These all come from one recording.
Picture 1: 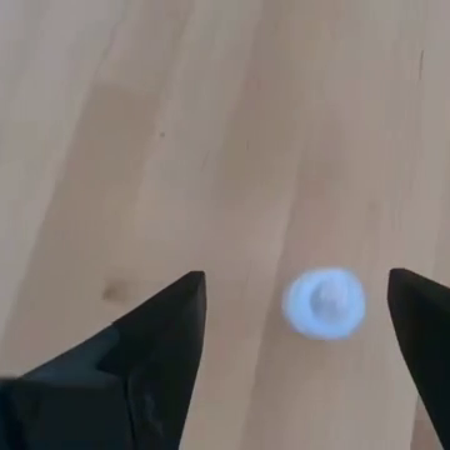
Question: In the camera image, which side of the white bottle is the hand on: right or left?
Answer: left

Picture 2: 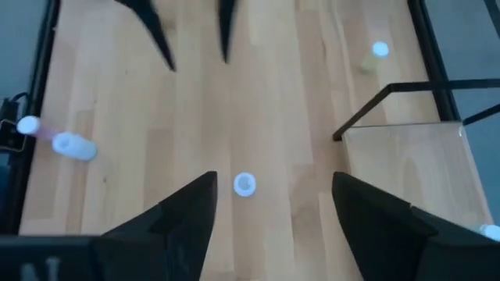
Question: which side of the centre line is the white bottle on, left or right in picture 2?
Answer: left

